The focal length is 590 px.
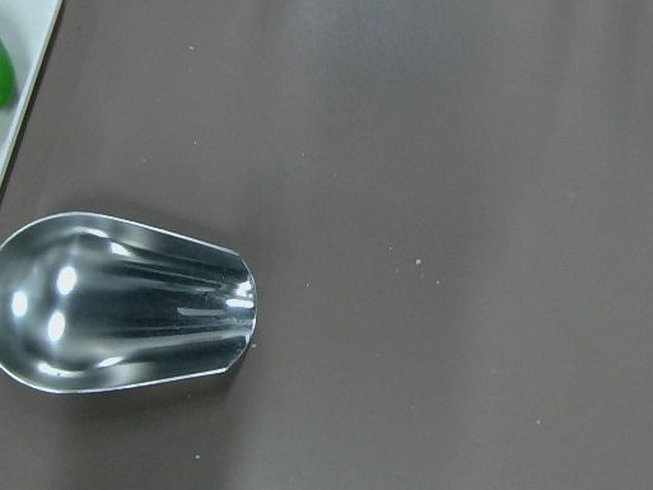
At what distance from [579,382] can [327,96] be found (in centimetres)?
24.0

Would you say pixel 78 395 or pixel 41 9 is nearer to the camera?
pixel 78 395

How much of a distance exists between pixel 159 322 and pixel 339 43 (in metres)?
0.212

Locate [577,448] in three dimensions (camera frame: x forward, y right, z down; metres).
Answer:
(0.362, 0.152, 0.124)

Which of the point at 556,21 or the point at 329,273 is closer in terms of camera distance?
the point at 329,273

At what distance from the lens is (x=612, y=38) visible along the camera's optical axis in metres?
0.394

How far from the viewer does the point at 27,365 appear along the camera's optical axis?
327 mm

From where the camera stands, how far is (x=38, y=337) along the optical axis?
330 mm

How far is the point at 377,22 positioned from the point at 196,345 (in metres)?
0.239

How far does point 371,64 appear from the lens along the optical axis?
1.264 feet

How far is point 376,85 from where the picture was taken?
0.384 metres

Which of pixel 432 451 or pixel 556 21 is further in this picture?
pixel 556 21

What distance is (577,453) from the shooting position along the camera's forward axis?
0.362 m

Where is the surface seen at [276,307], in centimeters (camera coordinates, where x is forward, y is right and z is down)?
(36.5, -3.1, 3.8)

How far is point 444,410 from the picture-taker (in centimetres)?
36.2

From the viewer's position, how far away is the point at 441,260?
37.2cm

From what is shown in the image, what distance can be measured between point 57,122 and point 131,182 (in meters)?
0.062

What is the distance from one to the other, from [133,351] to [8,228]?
114 mm

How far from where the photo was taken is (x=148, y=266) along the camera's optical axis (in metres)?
0.349

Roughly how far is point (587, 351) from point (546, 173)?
115 millimetres

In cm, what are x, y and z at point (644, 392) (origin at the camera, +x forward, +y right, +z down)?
(36.8, 19.7, 9.1)
